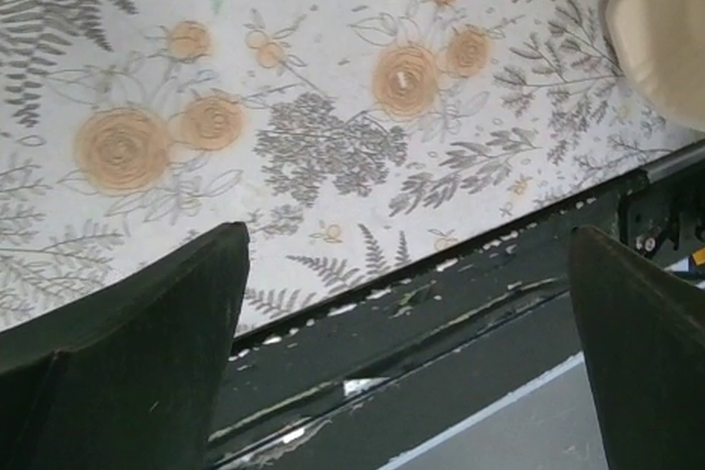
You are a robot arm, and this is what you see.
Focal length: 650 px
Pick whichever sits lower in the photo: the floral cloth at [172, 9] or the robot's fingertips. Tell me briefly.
In the photo, the robot's fingertips appear lower than the floral cloth at [172, 9].

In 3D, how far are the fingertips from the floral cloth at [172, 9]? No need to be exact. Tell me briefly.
The straight-line distance between the gripper tips and the floral cloth at [172, 9] is 8 in.

